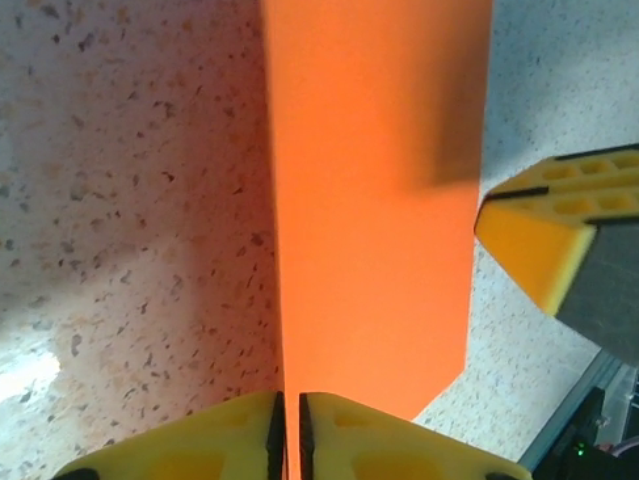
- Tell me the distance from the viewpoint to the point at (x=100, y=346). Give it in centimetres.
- 11.4 centimetres.
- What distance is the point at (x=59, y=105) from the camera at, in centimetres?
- 9.5 centimetres.
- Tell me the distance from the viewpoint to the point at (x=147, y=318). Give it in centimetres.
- 12.2 centimetres.
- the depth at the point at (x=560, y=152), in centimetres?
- 31.0 centimetres.
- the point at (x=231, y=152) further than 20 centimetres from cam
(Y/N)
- N.
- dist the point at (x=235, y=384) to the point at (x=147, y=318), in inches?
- 1.6 inches.
